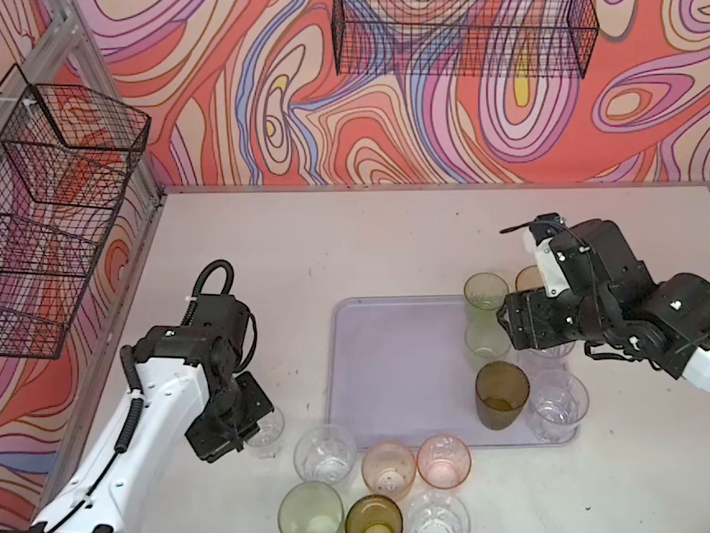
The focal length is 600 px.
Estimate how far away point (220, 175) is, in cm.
124.3
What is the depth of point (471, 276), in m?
0.990
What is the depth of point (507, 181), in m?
1.267
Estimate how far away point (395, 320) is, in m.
1.023
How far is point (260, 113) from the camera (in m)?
1.132
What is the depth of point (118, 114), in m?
0.862
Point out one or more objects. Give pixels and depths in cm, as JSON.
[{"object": "bright green cup", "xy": [487, 291], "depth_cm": 97.9}, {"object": "clear cup", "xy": [540, 360], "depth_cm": 96.7}, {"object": "clear faceted cup back", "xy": [560, 406], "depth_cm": 92.2}, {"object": "lilac plastic tray", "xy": [399, 368], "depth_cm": 96.3}, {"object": "pink cup", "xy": [443, 461], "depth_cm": 87.0}, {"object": "pale green large cup", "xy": [309, 517], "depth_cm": 83.2}]
